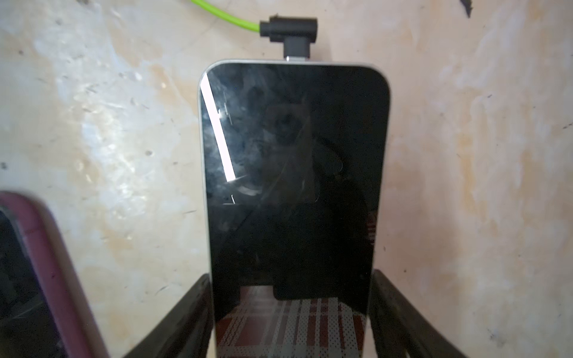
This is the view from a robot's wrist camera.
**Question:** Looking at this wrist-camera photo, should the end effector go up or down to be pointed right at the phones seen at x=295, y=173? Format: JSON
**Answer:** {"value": "up"}

